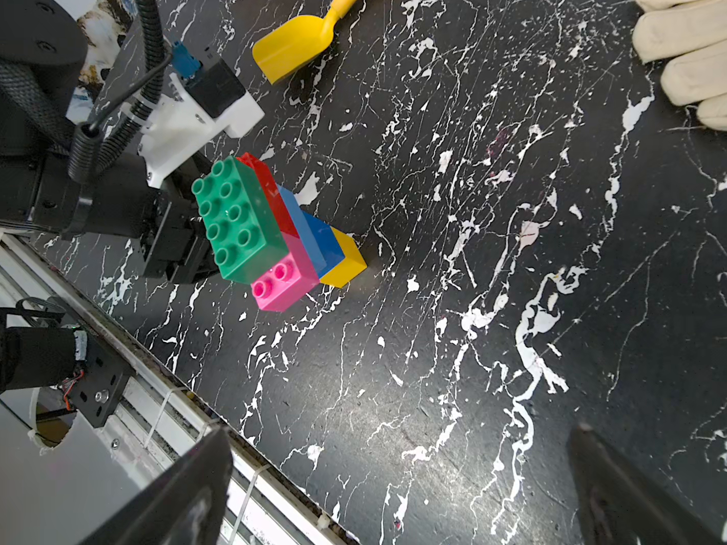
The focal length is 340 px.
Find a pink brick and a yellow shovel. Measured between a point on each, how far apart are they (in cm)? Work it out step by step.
Pink brick: pixel (289, 279), depth ≈ 18.9 cm
Yellow shovel: pixel (299, 40), depth ≈ 37.0 cm
Offset in the image plane ≈ 23.1 cm
Depth offset = 37.0 - 18.9 = 18.1 cm
Total distance = sqrt(offset in the image plane^2 + depth offset^2) = sqrt(23.1^2 + 18.1^2) = 29.3 cm
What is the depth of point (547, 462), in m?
0.230
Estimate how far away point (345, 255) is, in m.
0.278
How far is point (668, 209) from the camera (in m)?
0.234
